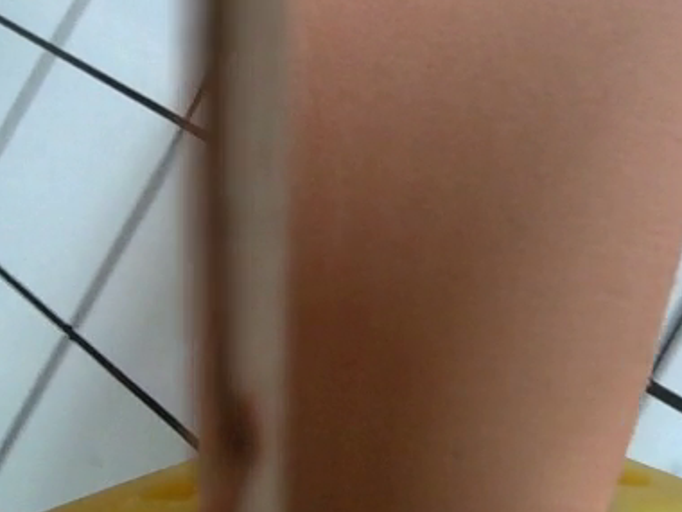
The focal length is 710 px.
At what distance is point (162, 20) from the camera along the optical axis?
31.7cm

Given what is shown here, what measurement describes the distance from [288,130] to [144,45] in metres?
0.285

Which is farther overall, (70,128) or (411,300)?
(70,128)

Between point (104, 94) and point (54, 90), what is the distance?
33 millimetres

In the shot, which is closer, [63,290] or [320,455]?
[320,455]

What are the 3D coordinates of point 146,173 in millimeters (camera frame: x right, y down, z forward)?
(-82, -35, 302)

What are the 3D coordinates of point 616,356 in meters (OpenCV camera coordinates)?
(0.026, 0.009, 0.065)

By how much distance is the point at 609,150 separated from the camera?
0.060 m

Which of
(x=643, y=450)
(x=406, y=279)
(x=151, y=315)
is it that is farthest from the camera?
(x=151, y=315)

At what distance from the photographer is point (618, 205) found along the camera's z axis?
0.061m

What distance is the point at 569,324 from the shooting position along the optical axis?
0.064 metres

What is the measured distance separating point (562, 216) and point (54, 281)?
0.947 ft

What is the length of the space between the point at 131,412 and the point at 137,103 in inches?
5.20

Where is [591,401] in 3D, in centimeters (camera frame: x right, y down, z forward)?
(2.4, 1.4, 6.7)

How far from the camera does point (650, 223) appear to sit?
0.062 m

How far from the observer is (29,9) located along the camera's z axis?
0.357 m

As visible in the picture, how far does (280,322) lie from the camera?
6.4cm

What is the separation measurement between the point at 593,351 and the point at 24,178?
12.64 inches

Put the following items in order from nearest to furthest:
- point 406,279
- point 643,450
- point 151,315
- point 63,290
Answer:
point 406,279
point 643,450
point 151,315
point 63,290

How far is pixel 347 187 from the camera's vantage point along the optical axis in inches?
2.36

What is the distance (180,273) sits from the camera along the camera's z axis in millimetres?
283

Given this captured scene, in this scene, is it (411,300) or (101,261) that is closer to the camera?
(411,300)
